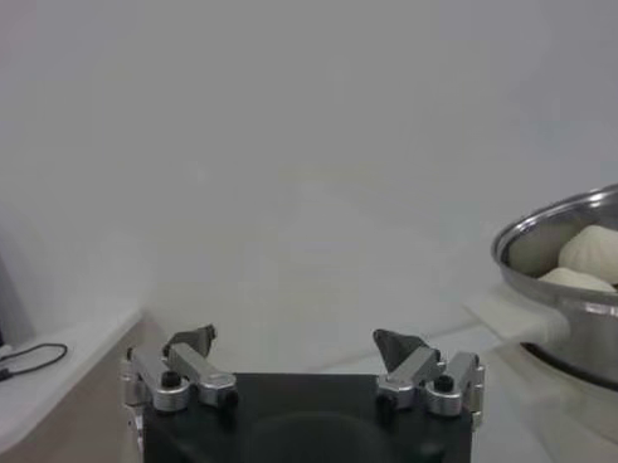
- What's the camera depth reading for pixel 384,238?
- about 0.69 m
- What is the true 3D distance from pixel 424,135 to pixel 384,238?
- about 0.17 m
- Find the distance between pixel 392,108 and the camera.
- about 0.65 m
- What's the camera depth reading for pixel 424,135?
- about 0.66 m
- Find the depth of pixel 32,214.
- about 0.69 m
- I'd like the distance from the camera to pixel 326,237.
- about 0.69 m
